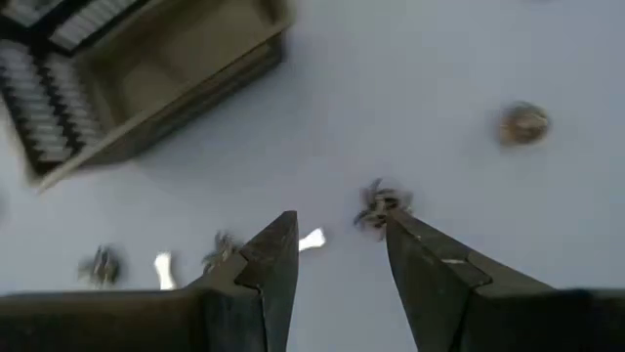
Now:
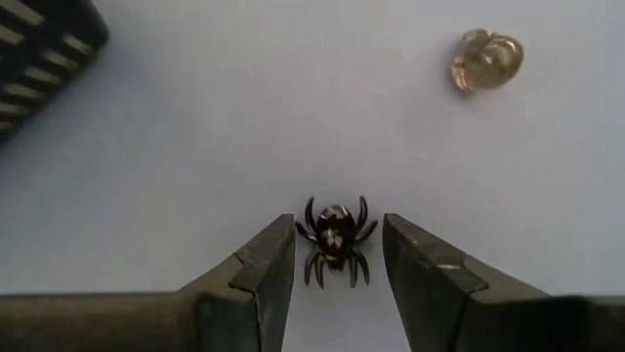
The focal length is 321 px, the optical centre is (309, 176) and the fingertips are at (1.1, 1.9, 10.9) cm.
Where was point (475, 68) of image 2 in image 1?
[511, 129]
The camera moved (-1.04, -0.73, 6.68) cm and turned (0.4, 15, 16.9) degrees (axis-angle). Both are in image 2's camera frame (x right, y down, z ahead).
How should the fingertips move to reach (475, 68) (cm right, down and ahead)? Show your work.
In image 1: (511, 129)
Lens distortion: small
Without the rotation = (511, 129) rotated by (-0.4, -15, -16.9) degrees = (390, 97)
Disparity in x = 390 - 475 = -85 px
Pixels from centre = 390 - 309 = 81 px
Depth = (focal length × move right - pixels from centre × move ahead) / disparity = (321 × (-1.04) - 81 × 6.68) / (-85) = (-333.84 - 541.08) / (-85) = -874.92 / (-85) = 10.3 cm
Right of the camera = (x - centre x) × depth / focal length = (475 - 309) × 10.3 / 321 = 5.3 cm
Down from the camera = (y - centre y) × depth / focal length = (68 - 176) × 10.3 / 321 = -3.5 cm
Offset = (right, down, depth) - fingertips = (5.3, -3.5, 10.3) - (1.1, 1.9, 10.9) = (4.2, -5.4, -0.6) cm
Between the fingers? no
